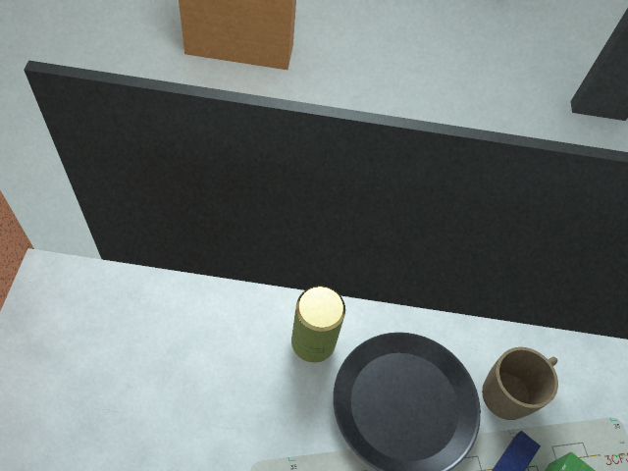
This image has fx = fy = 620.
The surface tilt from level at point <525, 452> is 0 deg.
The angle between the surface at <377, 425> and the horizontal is 0 deg.
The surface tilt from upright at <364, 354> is 61 deg.
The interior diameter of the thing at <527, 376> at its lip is 7.6 cm.
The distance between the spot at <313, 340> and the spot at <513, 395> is 31.1 cm.
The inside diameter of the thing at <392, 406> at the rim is 20.3 cm.
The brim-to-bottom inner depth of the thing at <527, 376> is 7.6 cm.
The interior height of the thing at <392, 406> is 1.4 cm.
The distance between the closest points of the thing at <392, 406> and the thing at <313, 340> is 2.1 cm.
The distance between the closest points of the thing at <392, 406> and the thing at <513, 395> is 1.1 cm.
